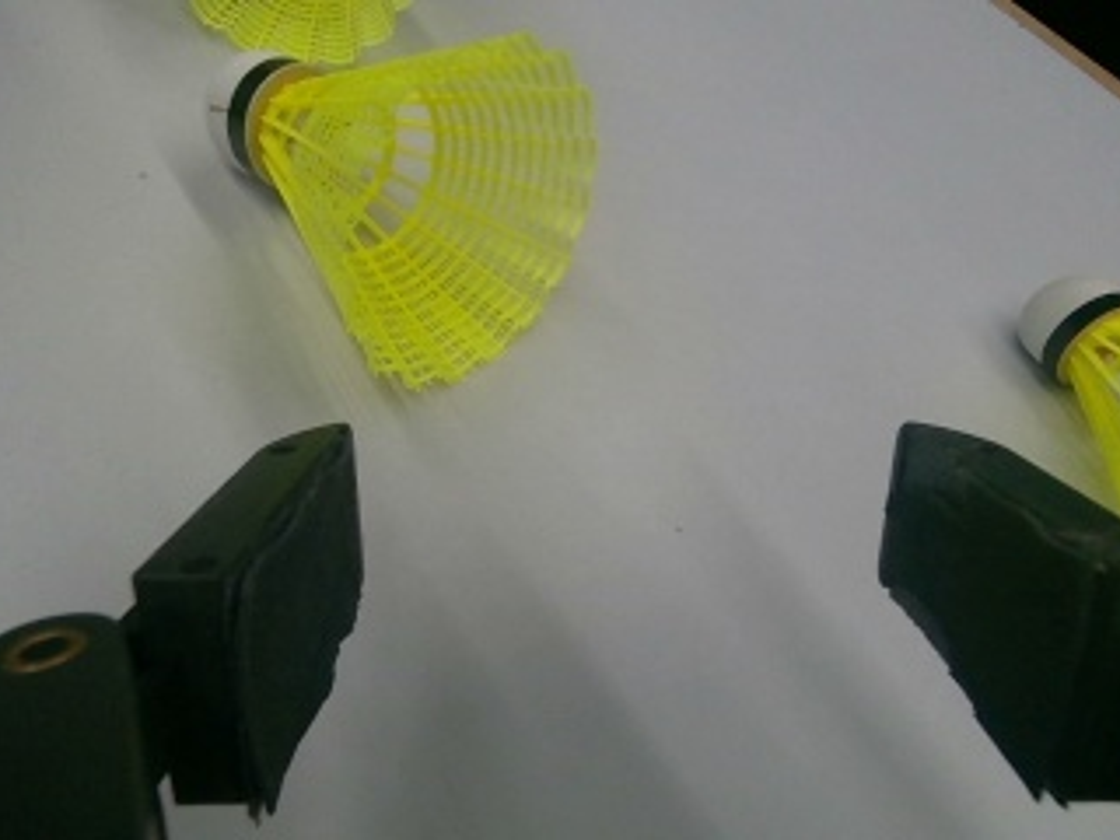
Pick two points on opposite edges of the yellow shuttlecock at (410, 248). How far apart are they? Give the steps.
True size ≈ 6.0 cm
Opposite edges: (398, 61), (420, 382)
Size in pixels = √((420 - 398)² + (382 - 61)²) = 322 px
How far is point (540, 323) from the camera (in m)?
0.172
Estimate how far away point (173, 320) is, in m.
0.146
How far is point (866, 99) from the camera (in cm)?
28.1
